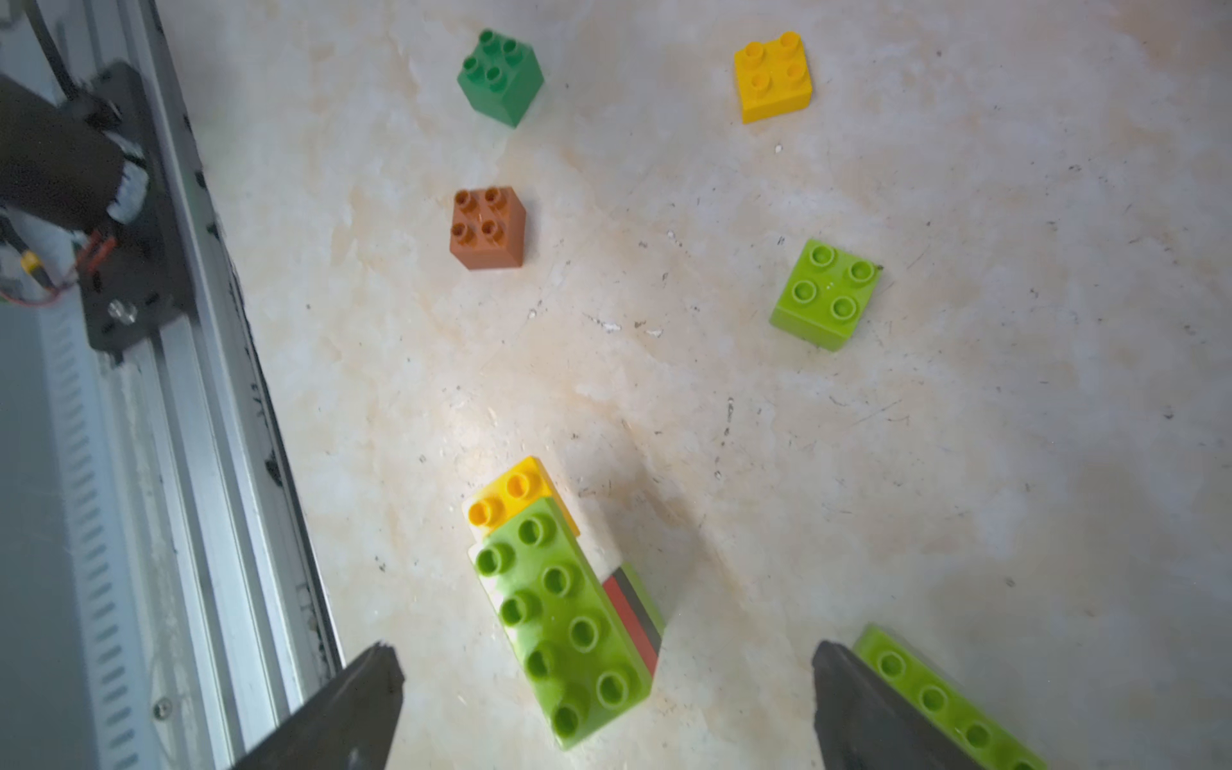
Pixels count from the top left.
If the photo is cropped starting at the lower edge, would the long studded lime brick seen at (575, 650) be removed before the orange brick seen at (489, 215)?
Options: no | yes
yes
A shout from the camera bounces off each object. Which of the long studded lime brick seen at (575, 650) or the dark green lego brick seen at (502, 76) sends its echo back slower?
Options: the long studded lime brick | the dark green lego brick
the dark green lego brick
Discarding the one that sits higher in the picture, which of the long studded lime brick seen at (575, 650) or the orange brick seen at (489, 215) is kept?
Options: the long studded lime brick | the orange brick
the long studded lime brick
